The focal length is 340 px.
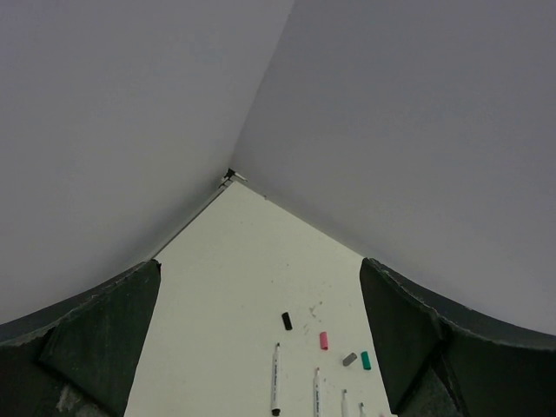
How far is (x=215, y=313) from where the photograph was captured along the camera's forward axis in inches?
22.44

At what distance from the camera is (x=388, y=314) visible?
113 mm

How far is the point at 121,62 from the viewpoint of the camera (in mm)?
330

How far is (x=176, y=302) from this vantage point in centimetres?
55.6

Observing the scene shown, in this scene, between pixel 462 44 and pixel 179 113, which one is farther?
pixel 462 44

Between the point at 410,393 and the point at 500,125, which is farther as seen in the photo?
the point at 500,125

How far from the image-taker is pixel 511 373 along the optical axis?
2.17 inches

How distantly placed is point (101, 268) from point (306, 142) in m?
0.495

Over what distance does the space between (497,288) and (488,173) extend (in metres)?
0.306

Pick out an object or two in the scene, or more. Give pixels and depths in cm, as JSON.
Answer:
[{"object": "black cap", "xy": [287, 321], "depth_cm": 60.7}]

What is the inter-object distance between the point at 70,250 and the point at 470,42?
2.332 feet

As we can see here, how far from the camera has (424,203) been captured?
0.763 m

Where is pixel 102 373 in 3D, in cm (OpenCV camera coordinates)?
(-5.3, 4.8, 9.9)

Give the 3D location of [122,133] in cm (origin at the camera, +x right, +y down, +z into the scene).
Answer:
(-19.0, -9.1, 39.5)

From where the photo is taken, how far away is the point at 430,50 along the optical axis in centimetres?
61.2

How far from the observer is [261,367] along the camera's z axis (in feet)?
1.747

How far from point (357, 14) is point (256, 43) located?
0.198 meters

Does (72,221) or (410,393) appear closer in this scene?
(410,393)
